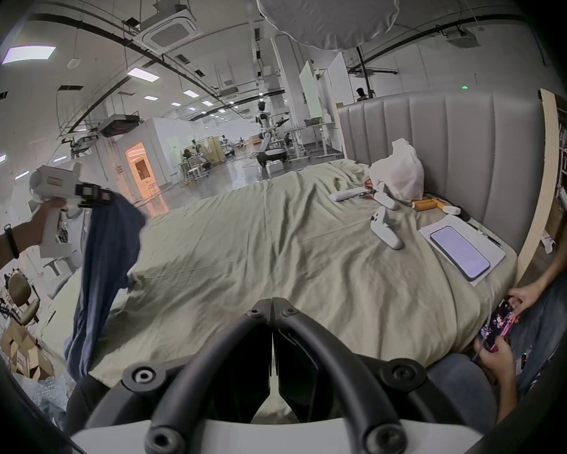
What depth does the camera see the point at column 365, row 154 at?
86 cm

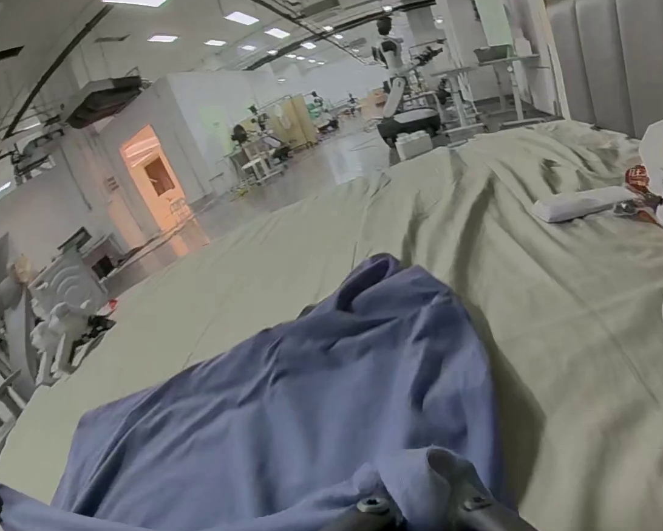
What depth does the camera see the point at column 468, row 133 at?
333 cm

